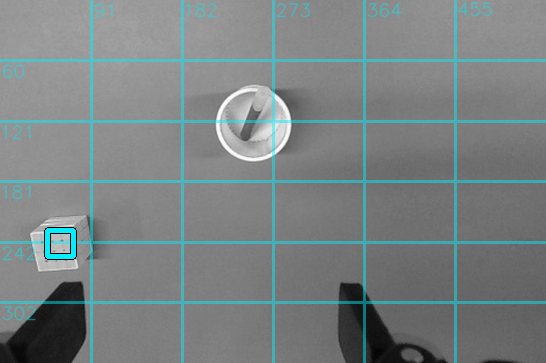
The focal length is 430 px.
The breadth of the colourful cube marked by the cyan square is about 8.3 cm.
